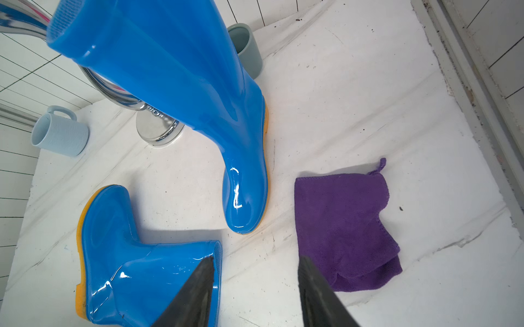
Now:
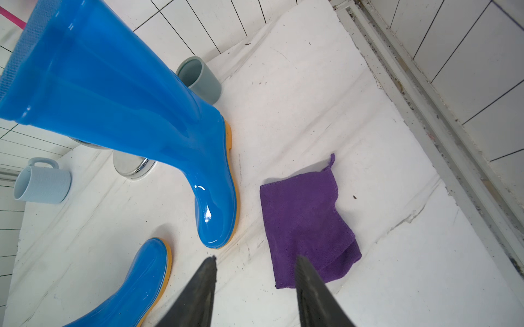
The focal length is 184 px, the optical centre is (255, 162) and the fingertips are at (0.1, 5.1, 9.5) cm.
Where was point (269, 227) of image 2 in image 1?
[301, 222]
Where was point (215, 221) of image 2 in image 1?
[245, 206]
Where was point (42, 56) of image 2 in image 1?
out of view
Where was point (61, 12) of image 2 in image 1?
out of view
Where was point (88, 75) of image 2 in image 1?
[150, 20]
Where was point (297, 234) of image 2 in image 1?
[336, 236]
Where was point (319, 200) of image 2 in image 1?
[367, 206]
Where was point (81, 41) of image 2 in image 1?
out of view
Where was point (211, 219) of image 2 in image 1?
[241, 203]
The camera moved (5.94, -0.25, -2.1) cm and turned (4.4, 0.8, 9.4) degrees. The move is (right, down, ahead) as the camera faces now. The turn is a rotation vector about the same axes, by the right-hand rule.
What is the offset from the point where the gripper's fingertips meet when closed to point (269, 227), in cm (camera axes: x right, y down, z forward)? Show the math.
Same point in image 1: (301, 222)
Lens distortion: small
Without the rotation = (301, 222) rotated by (-4.4, -0.8, -9.4) degrees = (310, 229)
Disparity in x = 310 − 269 = 41 px
Pixels from centre = 310 − 255 = 55 px
Depth = (focal length × move right − pixels from centre × move ahead) / disparity = (184 × 5.94 − 55 × (-2.1)) / 41 = (1092.96 − (-115.5)) / 41 = 1208.46 / 41 = 29.5 cm
Right of the camera ≈ 2.4 cm
Down from the camera ≈ 9.6 cm
From the fingertips = (right, down, depth) − fingertips = (2.4, 9.6, 29.5) − (0.1, 5.1, 9.5) = (2.3, 4.5, 20.0) cm
Would closing now pinch that exact spot? no
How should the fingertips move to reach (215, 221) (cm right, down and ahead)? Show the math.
Same point in image 1: (245, 206)
Lens distortion: small
Without the rotation = (245, 206) rotated by (-4.4, -0.8, -9.4) degrees = (251, 223)
Disparity in x = 251 − 215 = 36 px
Pixels from centre = 251 − 255 = -4 px
Depth = (focal length × move right − pixels from centre × move ahead) / disparity = (184 × 5.94 − (-4) × (-2.1)) / 36 = (1092.96 − 8.4) / 36 = 1084.56 / 36 = 30.1 cm
Right of the camera ≈ -6.5 cm
Down from the camera ≈ 9.0 cm
From the fingertips = (right, down, depth) − fingertips = (-6.5, 9.0, 30.1) − (0.1, 5.1, 9.5) = (-6.6, 3.9, 20.6) cm
Would closing now pinch that exact spot? no
